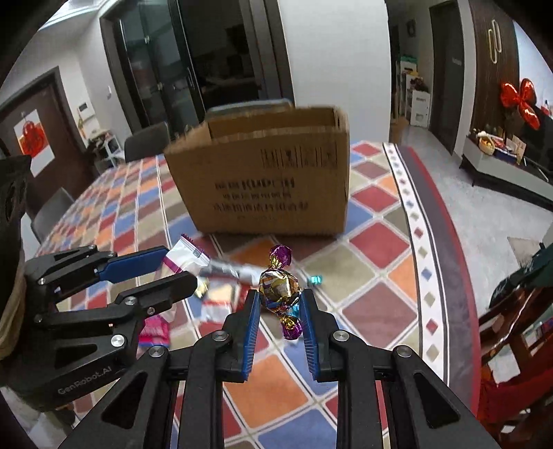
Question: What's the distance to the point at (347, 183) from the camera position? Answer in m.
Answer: 0.23 m

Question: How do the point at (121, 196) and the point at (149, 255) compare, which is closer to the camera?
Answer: the point at (149, 255)

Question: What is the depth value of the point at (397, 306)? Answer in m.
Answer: 0.21 m

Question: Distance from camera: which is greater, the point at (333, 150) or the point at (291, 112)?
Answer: the point at (291, 112)

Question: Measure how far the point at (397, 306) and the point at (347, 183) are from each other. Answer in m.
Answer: 0.15 m

